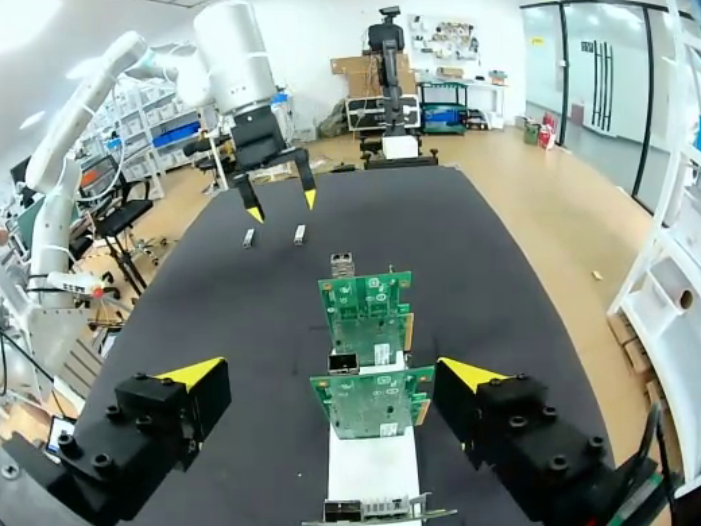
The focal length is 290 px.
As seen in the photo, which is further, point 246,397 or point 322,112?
point 322,112

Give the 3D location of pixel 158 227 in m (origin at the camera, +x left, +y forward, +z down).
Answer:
(1.954, 2.416, -0.367)

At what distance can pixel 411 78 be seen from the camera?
2766 millimetres

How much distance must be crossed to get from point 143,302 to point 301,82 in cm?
380.6

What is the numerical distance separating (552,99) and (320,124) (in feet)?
11.621

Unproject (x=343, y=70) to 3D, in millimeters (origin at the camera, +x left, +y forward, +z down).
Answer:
(75, 2953, -2384)

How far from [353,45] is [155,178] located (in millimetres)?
3187

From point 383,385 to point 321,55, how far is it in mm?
4060

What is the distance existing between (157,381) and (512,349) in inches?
13.10

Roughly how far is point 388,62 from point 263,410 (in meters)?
2.186

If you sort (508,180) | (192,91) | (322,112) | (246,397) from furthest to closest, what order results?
(322,112)
(508,180)
(192,91)
(246,397)

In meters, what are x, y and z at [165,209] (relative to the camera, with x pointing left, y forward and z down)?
(2.133, 2.748, -0.619)

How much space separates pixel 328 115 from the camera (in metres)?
3.571

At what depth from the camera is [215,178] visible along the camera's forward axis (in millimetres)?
2724

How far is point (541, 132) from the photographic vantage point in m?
2.893

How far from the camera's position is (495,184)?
2.181 meters

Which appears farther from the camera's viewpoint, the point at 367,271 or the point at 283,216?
the point at 283,216

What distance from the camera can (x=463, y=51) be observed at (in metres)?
3.051

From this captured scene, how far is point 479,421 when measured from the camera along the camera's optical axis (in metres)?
0.069

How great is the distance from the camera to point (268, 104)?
366 mm

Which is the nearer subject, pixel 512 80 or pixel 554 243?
pixel 554 243

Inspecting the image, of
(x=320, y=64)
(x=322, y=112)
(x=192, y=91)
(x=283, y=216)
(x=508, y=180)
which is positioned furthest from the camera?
(x=322, y=112)

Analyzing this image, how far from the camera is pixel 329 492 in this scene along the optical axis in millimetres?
190
